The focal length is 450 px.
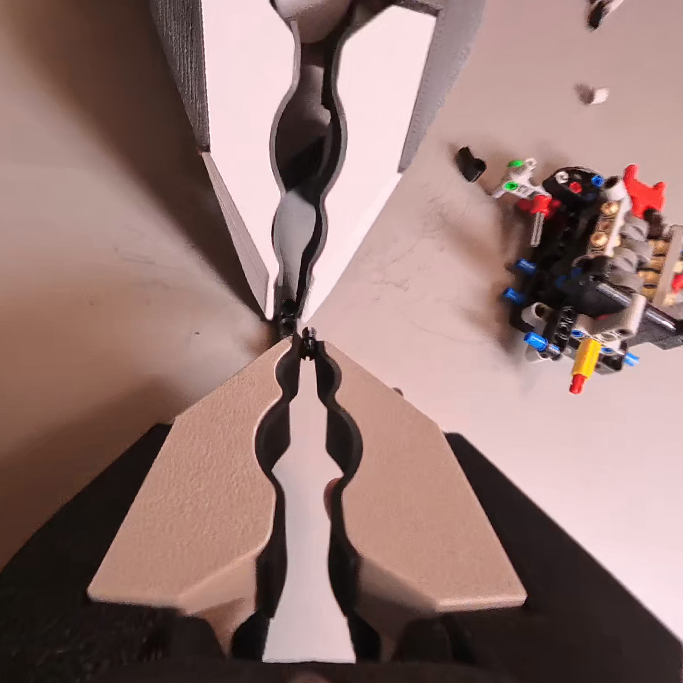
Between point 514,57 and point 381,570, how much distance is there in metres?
0.28

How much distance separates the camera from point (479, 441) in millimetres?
197

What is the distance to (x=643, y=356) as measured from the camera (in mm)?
233

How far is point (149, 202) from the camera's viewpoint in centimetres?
18.5

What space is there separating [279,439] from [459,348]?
4.92 inches

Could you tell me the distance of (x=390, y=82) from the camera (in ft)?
0.47

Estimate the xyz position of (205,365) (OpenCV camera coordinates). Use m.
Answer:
(-0.054, 0.010, 0.173)

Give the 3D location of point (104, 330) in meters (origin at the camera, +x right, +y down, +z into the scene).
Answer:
(-0.090, -0.003, 0.166)

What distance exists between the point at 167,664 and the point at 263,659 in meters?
0.13

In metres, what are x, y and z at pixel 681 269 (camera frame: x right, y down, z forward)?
(0.142, -0.028, 0.205)

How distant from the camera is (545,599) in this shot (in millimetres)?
63

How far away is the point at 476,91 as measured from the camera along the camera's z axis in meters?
0.25

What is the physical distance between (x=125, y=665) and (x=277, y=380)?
0.07 meters

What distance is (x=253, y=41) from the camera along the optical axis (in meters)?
0.13

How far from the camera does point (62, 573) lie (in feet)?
0.20

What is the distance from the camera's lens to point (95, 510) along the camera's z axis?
71 mm
